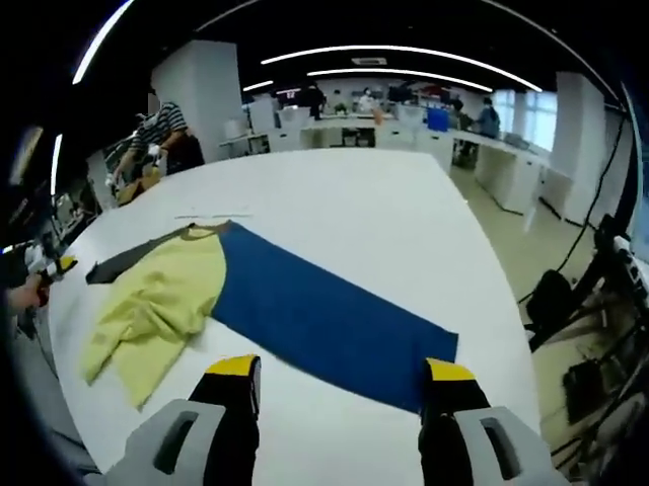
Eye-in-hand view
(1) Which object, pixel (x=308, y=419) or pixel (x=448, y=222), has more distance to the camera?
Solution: Pixel (x=448, y=222) is the more distant one.
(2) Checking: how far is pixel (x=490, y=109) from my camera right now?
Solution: Approximately 2187 millimetres.
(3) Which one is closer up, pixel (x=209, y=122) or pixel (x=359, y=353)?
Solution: It looks like pixel (x=359, y=353) is nearer.
